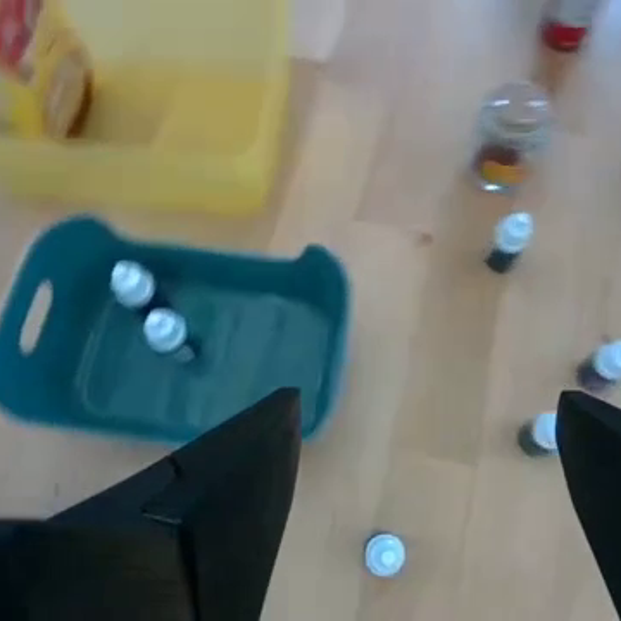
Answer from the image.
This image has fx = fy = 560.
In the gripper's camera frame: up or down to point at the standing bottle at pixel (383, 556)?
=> Camera frame says down.
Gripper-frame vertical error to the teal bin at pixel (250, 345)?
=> It's 6.7 centimeters down.
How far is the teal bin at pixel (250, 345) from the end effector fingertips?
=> 21.7 centimeters, roughly.
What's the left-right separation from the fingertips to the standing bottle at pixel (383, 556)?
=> Estimate: 0.7 centimeters to the left.
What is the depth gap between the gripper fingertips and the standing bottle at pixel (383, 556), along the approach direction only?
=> Roughly 9.3 centimeters.
